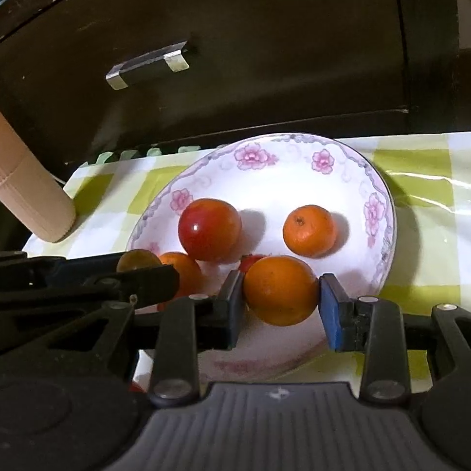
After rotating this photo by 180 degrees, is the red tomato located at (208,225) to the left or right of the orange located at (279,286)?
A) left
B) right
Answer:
B
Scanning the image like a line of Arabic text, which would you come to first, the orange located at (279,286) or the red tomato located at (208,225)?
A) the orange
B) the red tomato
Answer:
A
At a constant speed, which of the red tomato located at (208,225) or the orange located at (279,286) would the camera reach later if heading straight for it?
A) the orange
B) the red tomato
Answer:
B
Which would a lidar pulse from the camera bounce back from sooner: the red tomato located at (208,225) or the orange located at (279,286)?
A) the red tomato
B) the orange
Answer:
B
